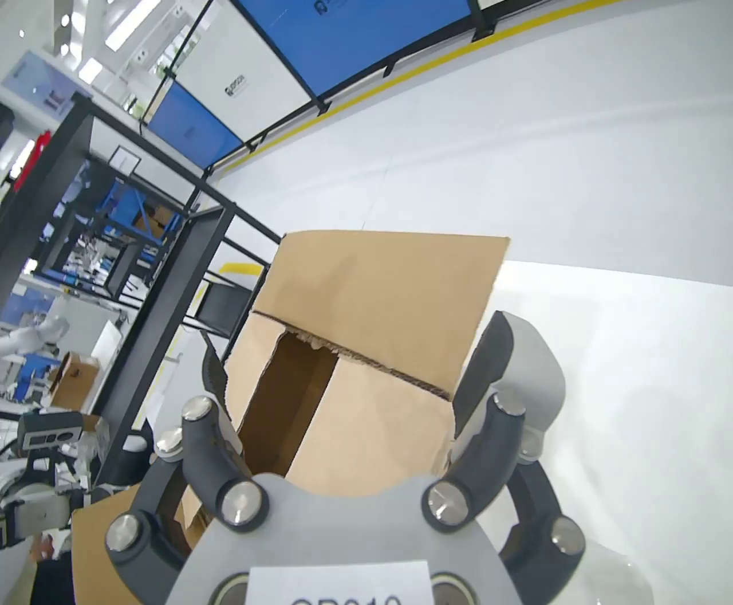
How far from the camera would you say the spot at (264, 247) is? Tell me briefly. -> The distance between the lens and the spot at (264, 247) is 2.026 meters.
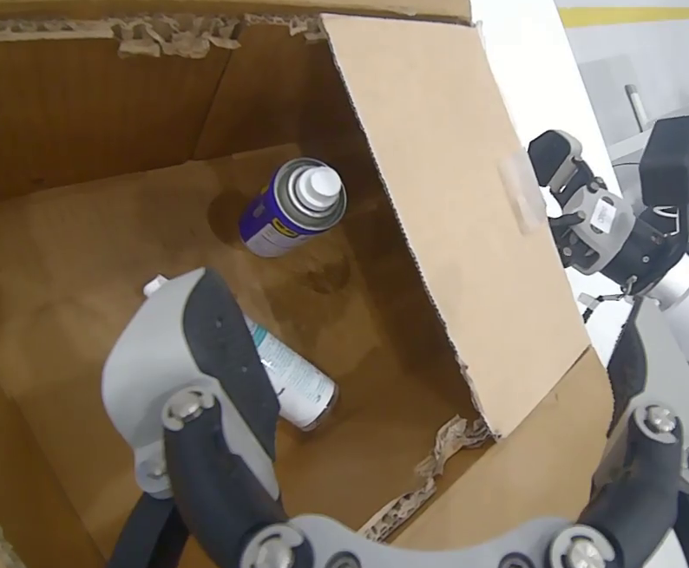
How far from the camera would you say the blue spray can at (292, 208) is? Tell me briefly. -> The distance between the lens and the blue spray can at (292, 208) is 0.243 meters.
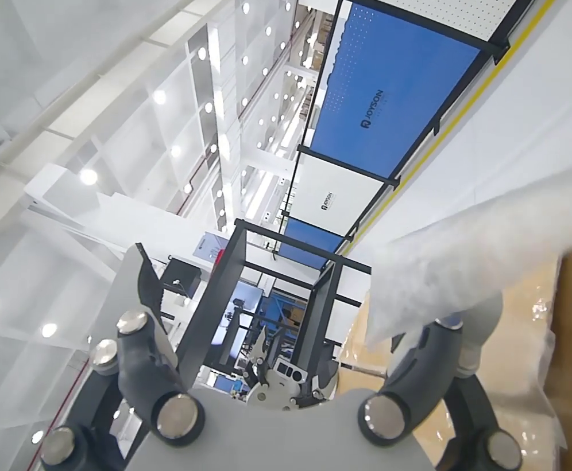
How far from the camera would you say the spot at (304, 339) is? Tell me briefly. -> The distance between the lens and the spot at (304, 339) is 0.997 meters.
